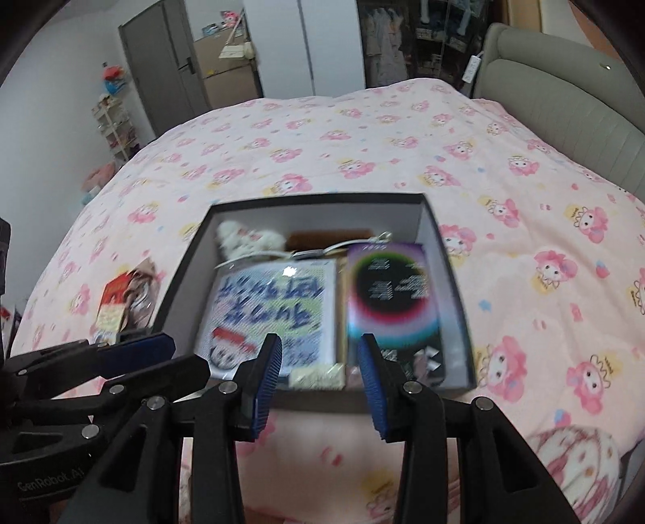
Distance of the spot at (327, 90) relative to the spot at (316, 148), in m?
about 1.336m

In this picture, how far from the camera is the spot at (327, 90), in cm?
about 145.6cm

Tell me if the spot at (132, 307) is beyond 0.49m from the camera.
no

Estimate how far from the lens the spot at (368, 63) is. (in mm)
about 1295mm

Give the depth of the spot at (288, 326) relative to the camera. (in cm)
about 27.3cm

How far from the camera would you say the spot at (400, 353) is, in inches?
about 9.2in

